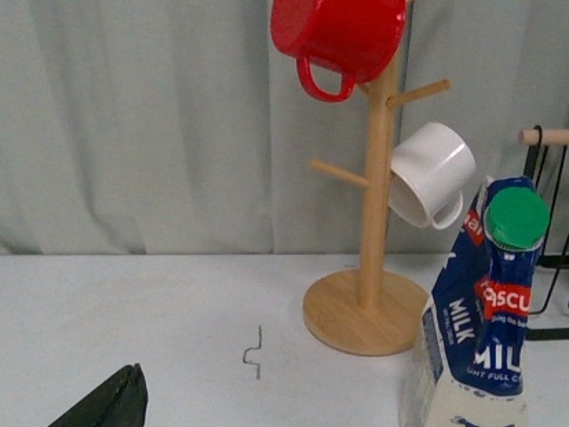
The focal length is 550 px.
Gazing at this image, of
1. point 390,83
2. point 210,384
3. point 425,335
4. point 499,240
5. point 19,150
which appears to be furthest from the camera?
point 19,150

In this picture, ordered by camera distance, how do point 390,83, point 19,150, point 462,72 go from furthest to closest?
point 19,150
point 462,72
point 390,83

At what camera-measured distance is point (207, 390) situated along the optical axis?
44.1 cm

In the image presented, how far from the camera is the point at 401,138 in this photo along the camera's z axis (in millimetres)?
515

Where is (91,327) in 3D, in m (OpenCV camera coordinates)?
(-0.181, 0.107, 0.518)

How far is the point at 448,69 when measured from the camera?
489 mm

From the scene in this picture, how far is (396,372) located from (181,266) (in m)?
0.27

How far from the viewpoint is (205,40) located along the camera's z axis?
0.48m

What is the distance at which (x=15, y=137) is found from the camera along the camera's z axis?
1.761 ft

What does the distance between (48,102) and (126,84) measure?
0.250 ft

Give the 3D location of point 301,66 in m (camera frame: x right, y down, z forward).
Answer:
(0.012, -0.098, 0.376)

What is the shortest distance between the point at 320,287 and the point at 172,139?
0.20m

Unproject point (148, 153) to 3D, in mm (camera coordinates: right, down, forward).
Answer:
(-130, -57, 539)

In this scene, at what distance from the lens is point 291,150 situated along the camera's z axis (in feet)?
1.74

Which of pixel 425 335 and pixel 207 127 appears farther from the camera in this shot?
pixel 207 127

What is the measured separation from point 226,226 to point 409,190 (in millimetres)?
214

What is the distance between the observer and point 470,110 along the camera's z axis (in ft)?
1.67

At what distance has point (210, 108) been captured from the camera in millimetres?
516

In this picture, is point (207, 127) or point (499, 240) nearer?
point (499, 240)

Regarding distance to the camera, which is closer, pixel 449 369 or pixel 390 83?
pixel 449 369

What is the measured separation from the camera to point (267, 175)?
555mm

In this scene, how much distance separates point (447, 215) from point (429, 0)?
0.600 feet

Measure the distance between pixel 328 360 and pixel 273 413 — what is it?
0.243ft
